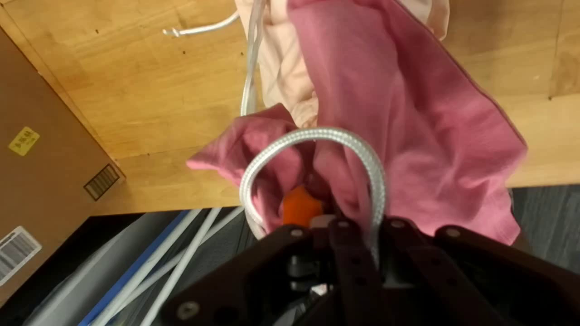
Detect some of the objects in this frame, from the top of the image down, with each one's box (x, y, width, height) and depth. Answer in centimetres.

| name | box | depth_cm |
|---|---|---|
| white cable | [163, 11, 76, 26] | 46.1 |
| cardboard box | [0, 29, 123, 277] | 58.6 |
| white cable | [239, 128, 148, 131] | 12.9 |

